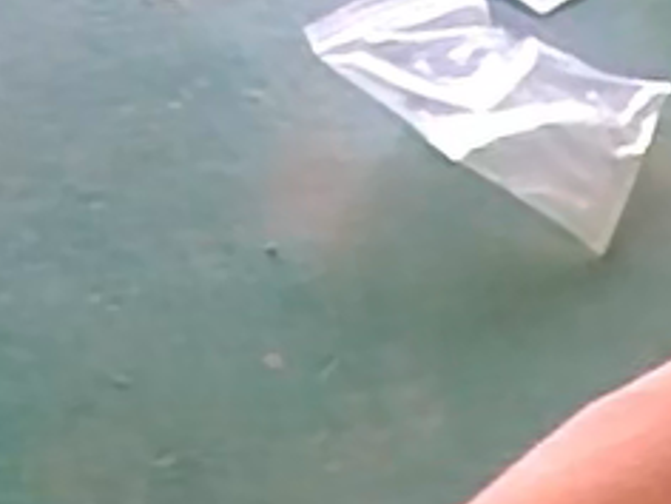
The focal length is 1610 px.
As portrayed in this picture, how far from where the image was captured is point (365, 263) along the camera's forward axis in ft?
2.546

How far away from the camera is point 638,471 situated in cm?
33.4

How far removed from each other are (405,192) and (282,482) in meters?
0.179

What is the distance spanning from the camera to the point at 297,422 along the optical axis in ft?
2.339

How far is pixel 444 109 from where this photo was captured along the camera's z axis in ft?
2.739

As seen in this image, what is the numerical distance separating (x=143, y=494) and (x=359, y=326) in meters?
0.132

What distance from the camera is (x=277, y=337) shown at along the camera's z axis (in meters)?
0.742

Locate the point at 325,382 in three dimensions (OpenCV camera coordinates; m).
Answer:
(-0.005, 0.058, 0.729)

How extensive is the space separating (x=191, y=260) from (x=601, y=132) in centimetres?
22.6

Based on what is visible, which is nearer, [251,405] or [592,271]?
[251,405]

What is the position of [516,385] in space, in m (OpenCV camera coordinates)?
(0.081, 0.060, 0.743)

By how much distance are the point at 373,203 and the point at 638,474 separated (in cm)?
47.6

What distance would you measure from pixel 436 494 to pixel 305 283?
0.122 m

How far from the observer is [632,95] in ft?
2.816

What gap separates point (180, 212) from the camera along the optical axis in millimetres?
796

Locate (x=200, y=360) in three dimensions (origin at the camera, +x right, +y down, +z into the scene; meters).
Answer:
(-0.061, 0.049, 0.732)

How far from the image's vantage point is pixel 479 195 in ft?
2.632

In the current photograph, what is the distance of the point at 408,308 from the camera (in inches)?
29.75

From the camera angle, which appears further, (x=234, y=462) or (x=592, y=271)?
(x=592, y=271)

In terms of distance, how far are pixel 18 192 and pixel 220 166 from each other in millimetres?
104
